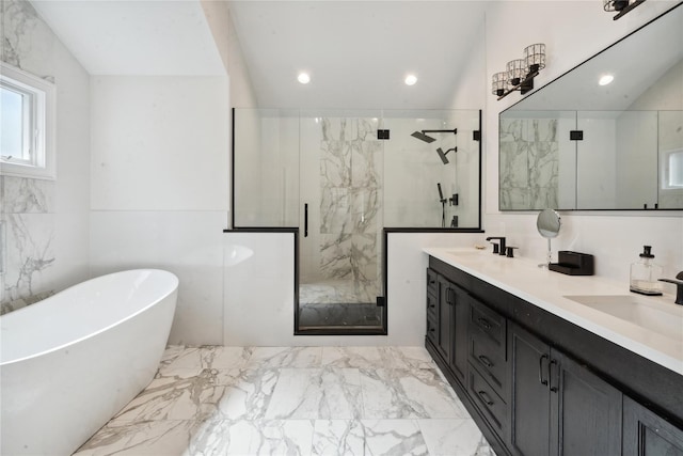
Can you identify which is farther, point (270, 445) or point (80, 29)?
point (80, 29)

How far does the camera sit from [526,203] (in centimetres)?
206

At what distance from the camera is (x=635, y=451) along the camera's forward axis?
0.75 meters

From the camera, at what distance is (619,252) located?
4.54 feet

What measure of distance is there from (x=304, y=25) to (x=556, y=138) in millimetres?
2423

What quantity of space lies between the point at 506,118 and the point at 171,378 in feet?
10.3

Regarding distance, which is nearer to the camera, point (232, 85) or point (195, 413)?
point (195, 413)

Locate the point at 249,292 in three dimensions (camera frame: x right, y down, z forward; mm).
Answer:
(-823, 571, 2645)

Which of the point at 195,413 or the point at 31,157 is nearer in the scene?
the point at 195,413

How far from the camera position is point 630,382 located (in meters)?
0.78

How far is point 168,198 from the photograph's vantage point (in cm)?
261

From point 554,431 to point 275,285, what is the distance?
6.88ft

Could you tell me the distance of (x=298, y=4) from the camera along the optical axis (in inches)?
107

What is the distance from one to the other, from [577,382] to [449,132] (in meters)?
2.48

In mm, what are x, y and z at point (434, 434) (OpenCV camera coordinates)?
(503, 1110, 1598)

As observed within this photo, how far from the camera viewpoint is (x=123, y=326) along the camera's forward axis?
5.22 ft

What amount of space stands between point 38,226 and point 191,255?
102 centimetres

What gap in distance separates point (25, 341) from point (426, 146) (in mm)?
3396

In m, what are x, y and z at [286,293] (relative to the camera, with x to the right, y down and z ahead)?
(-0.49, 0.58, 2.65)

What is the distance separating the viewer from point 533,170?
6.43 feet

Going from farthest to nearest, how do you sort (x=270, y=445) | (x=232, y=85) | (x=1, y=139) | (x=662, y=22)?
(x=232, y=85), (x=1, y=139), (x=270, y=445), (x=662, y=22)

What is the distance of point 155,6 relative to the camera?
6.82ft

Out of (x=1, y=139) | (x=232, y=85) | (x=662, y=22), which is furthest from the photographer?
(x=232, y=85)
